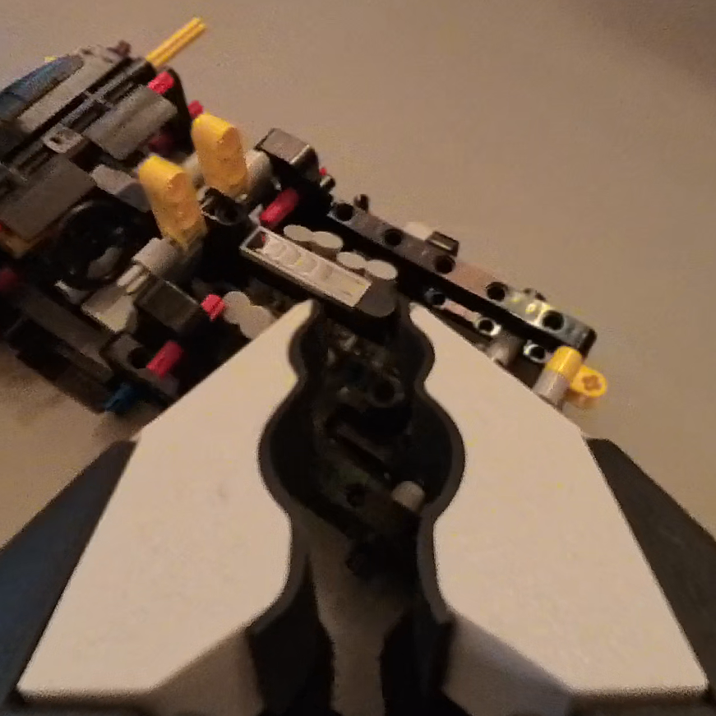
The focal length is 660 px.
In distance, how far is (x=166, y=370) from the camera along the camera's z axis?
154mm

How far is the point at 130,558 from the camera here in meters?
0.08

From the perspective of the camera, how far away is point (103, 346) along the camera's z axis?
0.16m

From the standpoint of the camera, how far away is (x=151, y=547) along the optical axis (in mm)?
78

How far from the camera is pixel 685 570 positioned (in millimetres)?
74

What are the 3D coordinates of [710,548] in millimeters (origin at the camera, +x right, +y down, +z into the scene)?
(42, 23, 77)

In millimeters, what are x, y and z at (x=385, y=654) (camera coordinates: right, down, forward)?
(6, 69, 151)

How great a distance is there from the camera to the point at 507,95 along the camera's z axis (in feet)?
0.83

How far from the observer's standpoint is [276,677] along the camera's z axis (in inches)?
2.82

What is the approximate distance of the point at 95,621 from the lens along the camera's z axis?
6.9cm

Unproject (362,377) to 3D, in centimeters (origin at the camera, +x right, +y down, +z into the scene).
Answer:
(0.1, 0.5, 14.7)

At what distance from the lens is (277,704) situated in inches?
2.94
